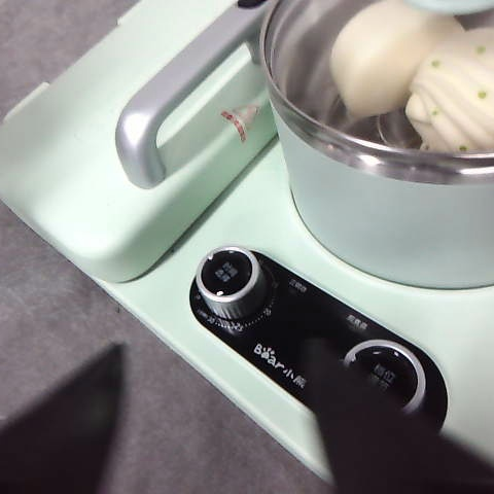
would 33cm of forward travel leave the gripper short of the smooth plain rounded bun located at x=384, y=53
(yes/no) no
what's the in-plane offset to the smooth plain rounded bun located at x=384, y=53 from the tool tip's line 7.9cm right, then 7.7cm up
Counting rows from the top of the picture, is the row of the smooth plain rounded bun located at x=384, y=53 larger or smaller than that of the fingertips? smaller
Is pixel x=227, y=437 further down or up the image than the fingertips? down
